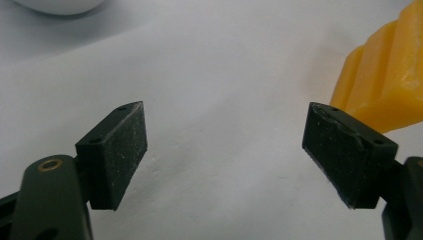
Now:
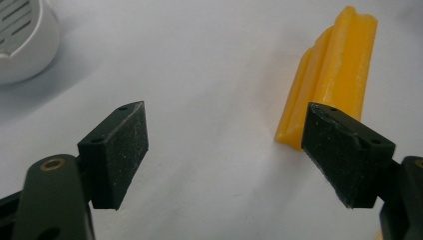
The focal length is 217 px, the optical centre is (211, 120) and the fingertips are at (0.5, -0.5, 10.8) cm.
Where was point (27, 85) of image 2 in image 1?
[66, 24]
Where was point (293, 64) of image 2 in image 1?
[339, 62]
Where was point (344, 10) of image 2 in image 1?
[413, 3]
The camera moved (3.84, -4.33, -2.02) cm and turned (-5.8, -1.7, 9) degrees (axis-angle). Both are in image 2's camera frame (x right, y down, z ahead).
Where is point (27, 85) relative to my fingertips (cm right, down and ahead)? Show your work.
In image 1: (66, 24)
Lens distortion: small
Corrected for the turn = (66, 24) rotated by (5.8, 1.7, -9) degrees = (54, 23)
Disparity in y = 23 - 85 = -62 px
Pixels from centre = 23 - 120 = -97 px
Depth = (focal length × move down - pixels from centre × move ahead) / disparity = (217 × (-4.33) - (-97) × (-2.02)) / (-62) = (-939.61 - 195.94) / (-62) = -1135.55 / (-62) = 18.3 cm
Right of the camera ≈ -15.7 cm
Down from the camera ≈ -3.0 cm
Offset = (right, down, depth) - fingertips = (-15.7, -3.0, 18.3) - (0.5, -0.5, 10.8) = (-16.2, -2.5, 7.5) cm
Between the fingers? no
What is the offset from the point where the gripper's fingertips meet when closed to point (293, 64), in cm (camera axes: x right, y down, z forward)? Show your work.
In image 1: (339, 62)
Lens distortion: small
Corrected for the turn = (339, 62) rotated by (5.8, 1.7, -9) degrees = (340, 15)
Disparity in y = 15 - 64 = -49 px
Pixels from centre = 15 - 120 = -105 px
Depth = (focal length × move down - pixels from centre × move ahead) / disparity = (217 × (-4.33) - (-105) × (-2.02)) / (-49) = (-939.61 - 212.1) / (-49) = -1151.71 / (-49) = 23.5 cm
Right of the camera = (x - centre x) × depth / focal length = (293 - 211) × 23.5 / 217 = 8.9 cm
Down from the camera = (y - centre y) × depth / focal length = (64 - 120) × 23.5 / 217 = -6.1 cm
Offset = (right, down, depth) - fingertips = (8.9, -6.1, 23.5) - (0.5, -0.5, 10.8) = (8.4, -5.6, 12.7) cm
Between the fingers? no
